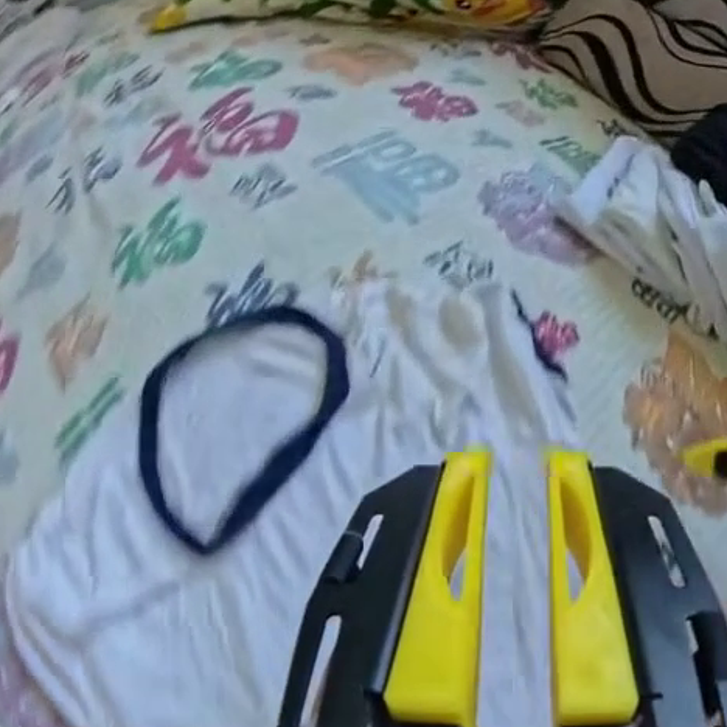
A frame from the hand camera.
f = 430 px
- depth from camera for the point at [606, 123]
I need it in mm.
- 743 millimetres
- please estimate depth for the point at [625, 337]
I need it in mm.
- 452 millimetres
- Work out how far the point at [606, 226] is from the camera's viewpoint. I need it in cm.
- 49.4 centimetres
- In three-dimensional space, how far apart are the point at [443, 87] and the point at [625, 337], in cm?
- 59.6 centimetres
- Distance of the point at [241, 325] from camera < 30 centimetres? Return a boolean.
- false
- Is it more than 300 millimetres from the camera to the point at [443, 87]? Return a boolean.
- true
